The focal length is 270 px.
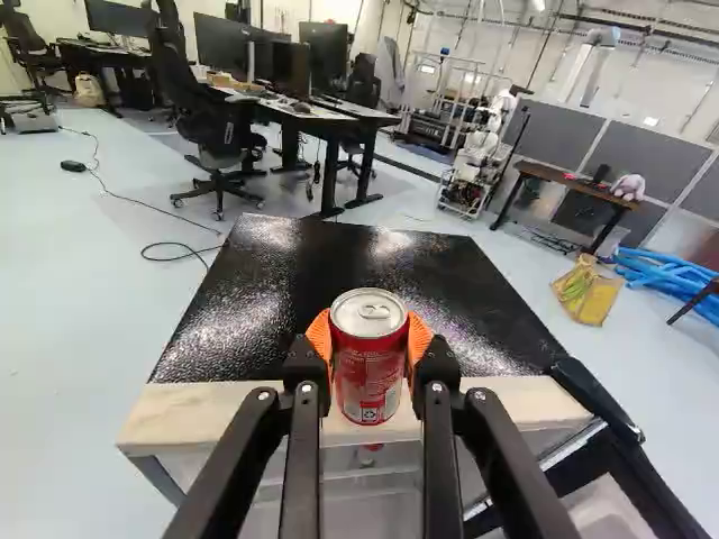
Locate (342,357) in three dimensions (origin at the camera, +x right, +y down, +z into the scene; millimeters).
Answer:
(-19, 51, 178)

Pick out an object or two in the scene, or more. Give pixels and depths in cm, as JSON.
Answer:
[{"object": "red can", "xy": [371, 366], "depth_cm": 17.7}]

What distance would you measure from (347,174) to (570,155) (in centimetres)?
240.1

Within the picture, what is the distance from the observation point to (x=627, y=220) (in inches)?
104.87

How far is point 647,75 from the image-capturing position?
5046 millimetres

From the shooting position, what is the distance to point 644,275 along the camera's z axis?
8.068 ft

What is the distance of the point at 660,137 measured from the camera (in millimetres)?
2302

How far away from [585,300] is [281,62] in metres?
2.740

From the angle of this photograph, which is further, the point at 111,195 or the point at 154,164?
the point at 154,164

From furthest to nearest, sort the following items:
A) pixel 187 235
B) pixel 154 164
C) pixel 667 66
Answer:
pixel 667 66 > pixel 154 164 > pixel 187 235

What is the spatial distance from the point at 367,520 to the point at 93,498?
2.435 feet

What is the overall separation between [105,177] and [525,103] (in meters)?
3.882

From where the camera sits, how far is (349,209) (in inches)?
101.53

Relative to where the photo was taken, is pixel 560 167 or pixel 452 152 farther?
pixel 452 152

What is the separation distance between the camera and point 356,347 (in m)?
0.169

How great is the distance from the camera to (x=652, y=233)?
8.506ft

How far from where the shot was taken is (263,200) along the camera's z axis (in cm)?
223.1

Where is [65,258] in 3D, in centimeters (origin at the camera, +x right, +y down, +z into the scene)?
(-157.0, -11.1, 134.1)
